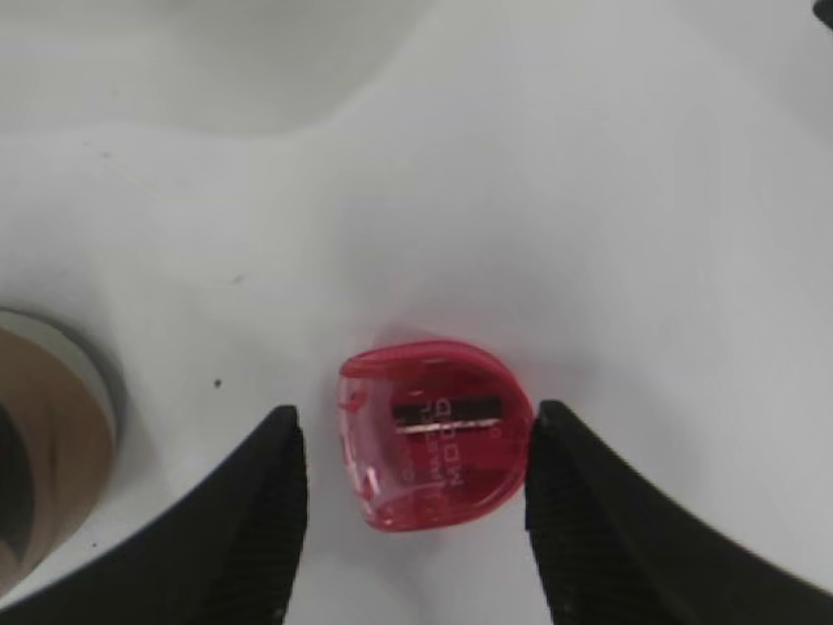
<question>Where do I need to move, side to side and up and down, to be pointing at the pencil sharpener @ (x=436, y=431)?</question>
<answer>Right 0.5 cm, down 0.5 cm.</answer>
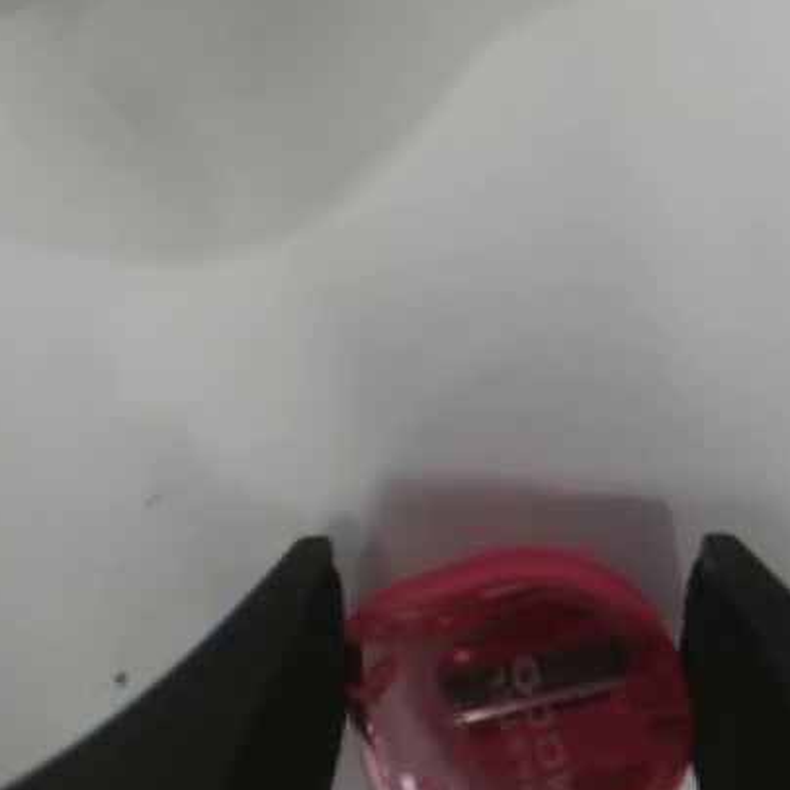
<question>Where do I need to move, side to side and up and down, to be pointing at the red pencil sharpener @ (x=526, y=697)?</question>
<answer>Right 0.1 cm, down 0.5 cm.</answer>
